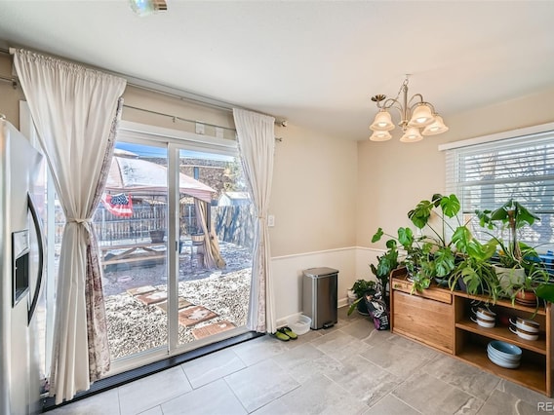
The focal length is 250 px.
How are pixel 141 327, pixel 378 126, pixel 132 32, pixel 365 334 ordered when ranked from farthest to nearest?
pixel 365 334
pixel 141 327
pixel 378 126
pixel 132 32

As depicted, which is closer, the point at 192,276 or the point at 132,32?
the point at 132,32

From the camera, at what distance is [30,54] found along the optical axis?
1737mm

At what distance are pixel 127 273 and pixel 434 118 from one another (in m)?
2.81

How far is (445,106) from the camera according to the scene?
8.37 feet

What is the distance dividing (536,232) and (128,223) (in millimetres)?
3789

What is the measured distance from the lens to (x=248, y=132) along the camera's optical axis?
268 cm

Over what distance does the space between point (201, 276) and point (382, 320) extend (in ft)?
7.04

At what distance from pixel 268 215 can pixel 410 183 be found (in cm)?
191

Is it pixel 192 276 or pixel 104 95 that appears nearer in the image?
pixel 104 95

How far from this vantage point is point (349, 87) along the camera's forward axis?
85.7 inches

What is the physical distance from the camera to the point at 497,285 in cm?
207

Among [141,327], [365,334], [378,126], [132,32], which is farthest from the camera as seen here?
[365,334]

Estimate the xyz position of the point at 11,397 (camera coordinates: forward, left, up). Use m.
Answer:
(1.05, 1.07, -0.77)

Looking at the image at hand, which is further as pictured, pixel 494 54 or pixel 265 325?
pixel 265 325

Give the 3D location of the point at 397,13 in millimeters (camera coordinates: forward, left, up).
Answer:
(1329, -665, 1069)

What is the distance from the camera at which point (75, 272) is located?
1.85 m

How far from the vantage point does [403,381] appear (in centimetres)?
200

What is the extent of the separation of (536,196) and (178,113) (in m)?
3.50

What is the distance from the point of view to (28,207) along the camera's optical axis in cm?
133

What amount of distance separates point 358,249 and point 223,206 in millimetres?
2243

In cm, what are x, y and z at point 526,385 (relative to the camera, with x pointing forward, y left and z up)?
(188, -200, -143)

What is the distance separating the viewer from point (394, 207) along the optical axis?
3.37 m
